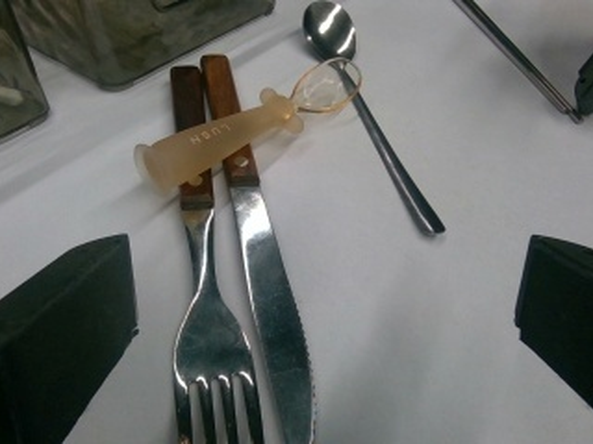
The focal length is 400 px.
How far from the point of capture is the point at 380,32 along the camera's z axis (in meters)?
0.291

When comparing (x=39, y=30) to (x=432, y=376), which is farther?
(x=39, y=30)

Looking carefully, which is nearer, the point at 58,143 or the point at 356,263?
the point at 356,263

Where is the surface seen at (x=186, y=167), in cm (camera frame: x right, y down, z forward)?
(-4.1, -2.0, 14.9)

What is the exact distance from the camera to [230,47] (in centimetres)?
24.8

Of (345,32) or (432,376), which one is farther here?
(345,32)

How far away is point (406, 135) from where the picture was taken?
21.5 centimetres

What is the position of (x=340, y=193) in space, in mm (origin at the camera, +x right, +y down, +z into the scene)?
(19, -13, 180)

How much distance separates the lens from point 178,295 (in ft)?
0.454

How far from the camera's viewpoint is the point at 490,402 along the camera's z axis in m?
0.129

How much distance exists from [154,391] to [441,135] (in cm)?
18.5

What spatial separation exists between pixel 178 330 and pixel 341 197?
0.089 m

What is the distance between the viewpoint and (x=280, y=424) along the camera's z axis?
0.381 feet

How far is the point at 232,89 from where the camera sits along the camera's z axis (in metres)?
0.204

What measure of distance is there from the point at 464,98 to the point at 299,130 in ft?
0.384

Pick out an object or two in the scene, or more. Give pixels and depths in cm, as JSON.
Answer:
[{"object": "fork", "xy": [204, 341], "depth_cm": 12.7}]

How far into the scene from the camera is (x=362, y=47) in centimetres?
27.2

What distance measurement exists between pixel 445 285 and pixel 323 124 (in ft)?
0.340
